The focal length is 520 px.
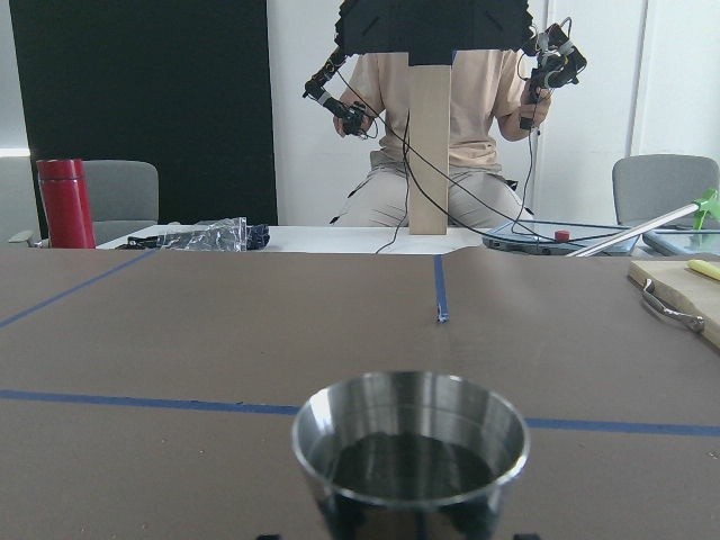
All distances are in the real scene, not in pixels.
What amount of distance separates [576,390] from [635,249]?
0.916 m

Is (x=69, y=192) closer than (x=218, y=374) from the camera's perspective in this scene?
No

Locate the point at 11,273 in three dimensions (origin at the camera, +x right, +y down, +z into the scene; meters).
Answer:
(-0.434, 0.001, 0.649)

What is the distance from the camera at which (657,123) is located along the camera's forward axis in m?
2.392

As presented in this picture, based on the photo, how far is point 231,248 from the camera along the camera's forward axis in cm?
103.0

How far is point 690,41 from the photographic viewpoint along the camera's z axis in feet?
7.497

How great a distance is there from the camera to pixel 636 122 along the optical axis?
2393mm

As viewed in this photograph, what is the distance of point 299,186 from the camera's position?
101.66 inches

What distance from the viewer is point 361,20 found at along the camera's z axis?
119.1cm

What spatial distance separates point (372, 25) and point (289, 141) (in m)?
1.390

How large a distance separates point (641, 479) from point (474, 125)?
1.544 m

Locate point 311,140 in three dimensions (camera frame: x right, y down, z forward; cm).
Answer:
(-23.8, -64.0, 251.6)

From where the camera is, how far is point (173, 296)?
0.552m

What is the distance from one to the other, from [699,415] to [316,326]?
0.950 ft

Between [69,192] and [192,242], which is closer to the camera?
[69,192]

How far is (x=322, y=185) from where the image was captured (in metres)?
2.571

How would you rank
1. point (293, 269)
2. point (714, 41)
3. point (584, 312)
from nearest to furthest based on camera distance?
point (584, 312) → point (293, 269) → point (714, 41)

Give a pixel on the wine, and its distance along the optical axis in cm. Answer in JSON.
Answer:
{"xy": [412, 466], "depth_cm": 12.5}
